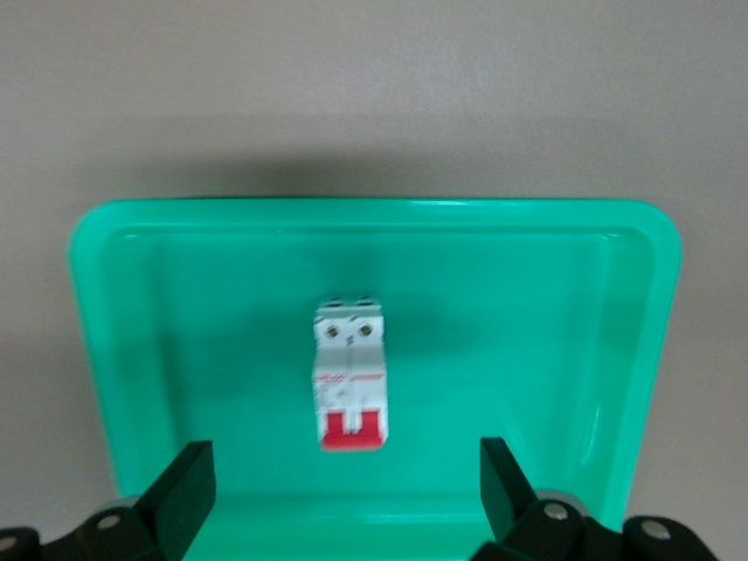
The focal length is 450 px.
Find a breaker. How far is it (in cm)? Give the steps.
Location: (350, 375)
Opposite edges: (313, 376), (385, 373)
Size in pixels = sqrt((385 - 313)^2 + (376 - 373)^2) = 72 px
Real size: about 3.7 cm
Depth = focal length * real size / size in pixels = 450 * 3.7 / 72 = 23.1 cm
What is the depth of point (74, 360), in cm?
29.2
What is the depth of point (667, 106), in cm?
24.8
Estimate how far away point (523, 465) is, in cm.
32.4
